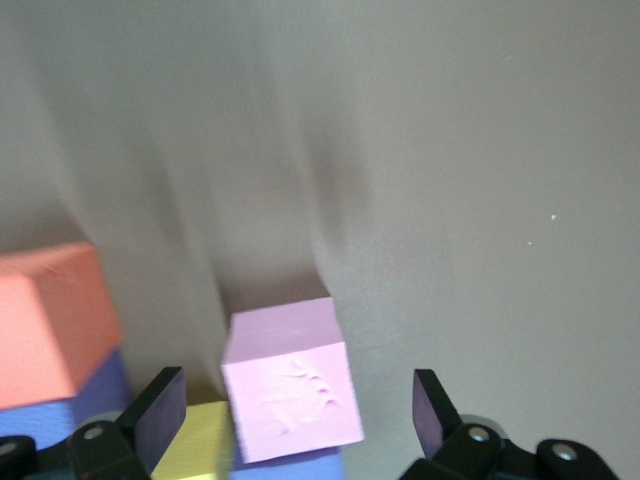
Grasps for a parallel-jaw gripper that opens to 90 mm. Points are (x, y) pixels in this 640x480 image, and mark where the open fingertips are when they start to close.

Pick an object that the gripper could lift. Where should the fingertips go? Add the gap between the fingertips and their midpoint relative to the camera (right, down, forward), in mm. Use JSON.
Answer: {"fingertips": [[219, 384], [365, 356]], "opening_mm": 77, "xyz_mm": [-16, 66, 201]}

